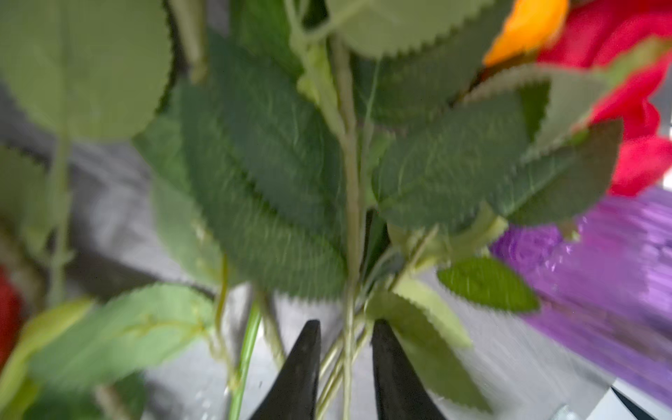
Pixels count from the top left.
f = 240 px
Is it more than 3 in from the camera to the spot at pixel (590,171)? Yes.
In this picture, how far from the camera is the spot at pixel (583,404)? 49.6 cm from the camera.
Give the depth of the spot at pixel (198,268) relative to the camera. I'd say 8.7 cm.
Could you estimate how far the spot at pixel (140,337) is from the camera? Roughly 8.3 cm from the viewpoint.
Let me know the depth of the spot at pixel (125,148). Roughly 7.0 cm.
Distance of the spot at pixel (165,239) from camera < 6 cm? No.
